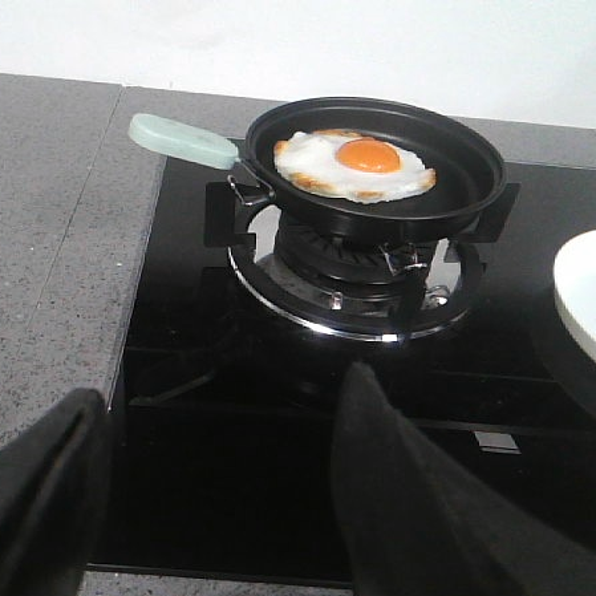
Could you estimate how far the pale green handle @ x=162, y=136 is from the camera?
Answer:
Approximately 14 inches.
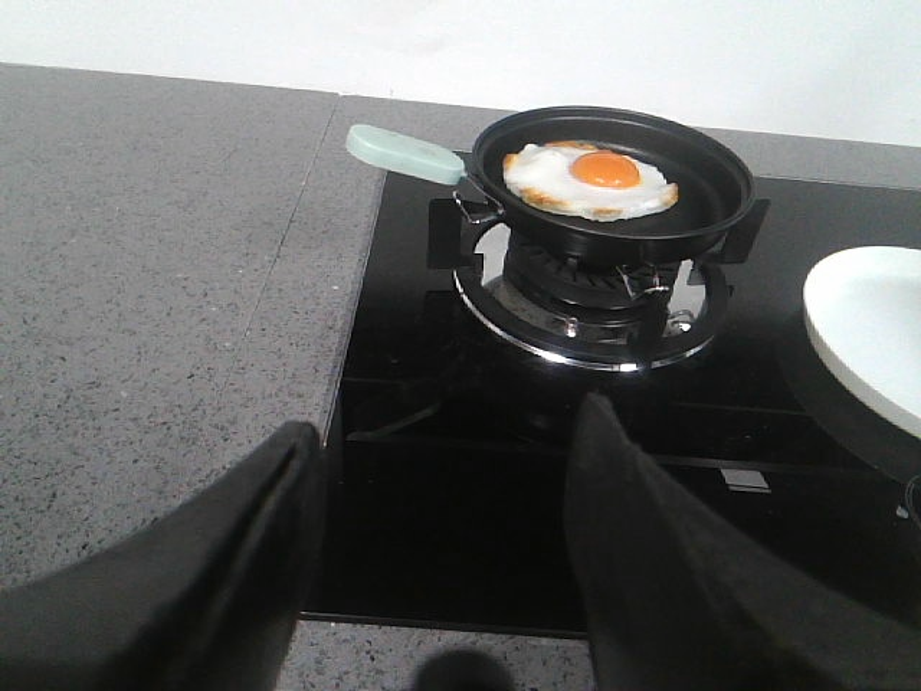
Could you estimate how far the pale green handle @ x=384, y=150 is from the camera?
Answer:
Approximately 14 inches.
